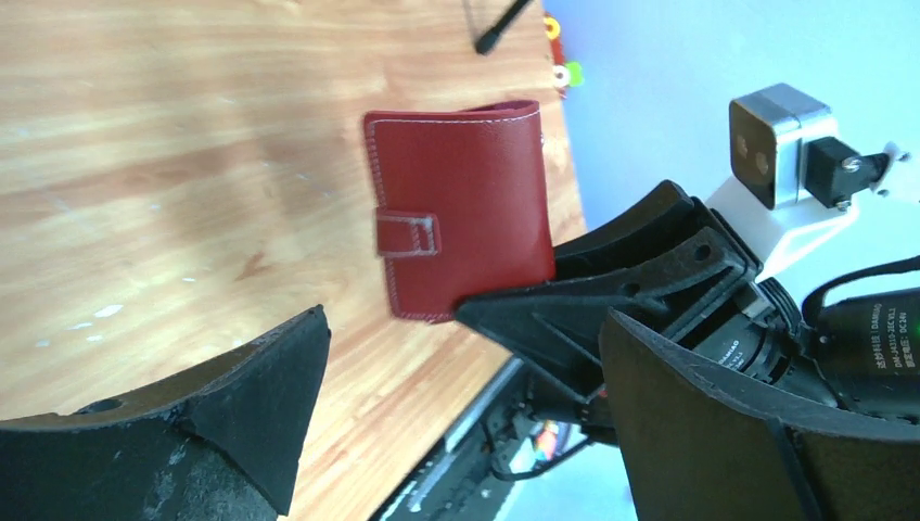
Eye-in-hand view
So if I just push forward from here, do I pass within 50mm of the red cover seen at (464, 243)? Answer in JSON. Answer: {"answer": true}
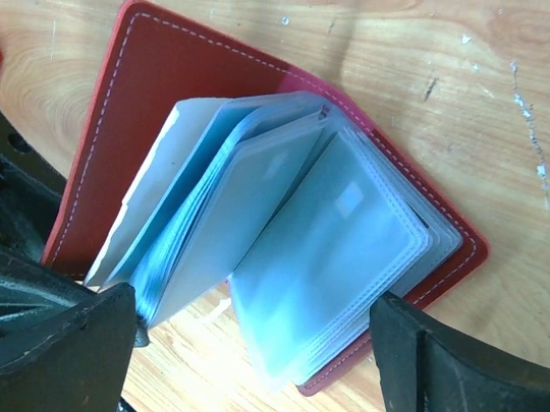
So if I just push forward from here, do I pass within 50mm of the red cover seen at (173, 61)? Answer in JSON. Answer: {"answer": false}
